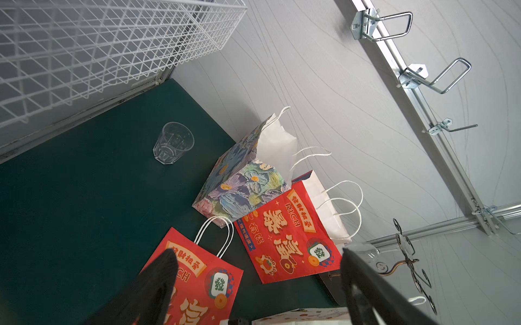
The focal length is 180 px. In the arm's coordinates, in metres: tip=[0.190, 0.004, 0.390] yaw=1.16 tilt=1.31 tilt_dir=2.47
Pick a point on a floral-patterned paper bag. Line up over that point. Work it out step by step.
Floral-patterned paper bag: pixel (250, 175)
Where the gripper would land: (99, 309)
Gap right in the image: about 0.131 m
Gap up in the image: about 0.205 m
Image right, in the arm's axes = (cos(yaw), sin(yaw)) = (cos(1.16), sin(1.16)) = (0.399, 0.917)
Image up, in the arm's axes = (-sin(yaw), cos(yaw)) = (-0.917, 0.399)
Move = gap right * image right + gap up * image up = 0.131 * (0.399, 0.917) + 0.205 * (-0.917, 0.399) = (-0.136, 0.202) m
Target = tip + move = (0.190, 0.004) + (-0.136, 0.202) = (0.054, 0.206) m
Distance to move = sqrt((-0.136)^2 + 0.202^2) = 0.244 m
Already lined up (within 0.02 m)? 0.244 >= 0.02, so no
